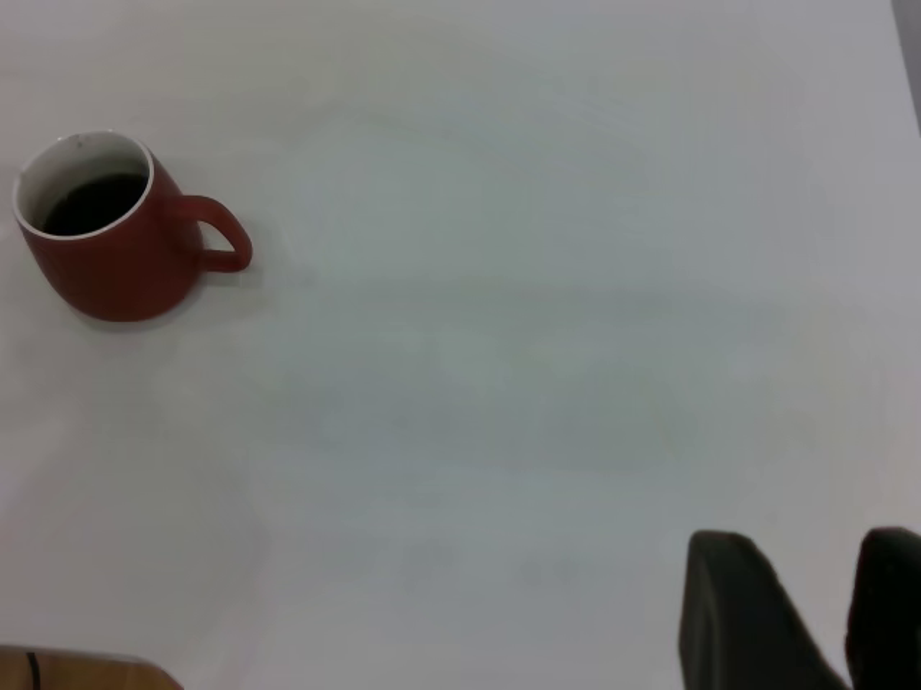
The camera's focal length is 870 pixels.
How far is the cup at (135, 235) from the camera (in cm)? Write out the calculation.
Physical span ≈ 11.9 cm
Endpoints: (78, 133), (175, 307)
Apparent span = √((175 − 78)² + (307 − 133)²) = 199 px
Depth = focal length × physical span ÷ apparent span = 870 × 11.9 ÷ 199 = 52.0 cm
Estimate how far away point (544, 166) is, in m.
0.640
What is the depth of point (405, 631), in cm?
47.4
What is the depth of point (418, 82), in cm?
68.2
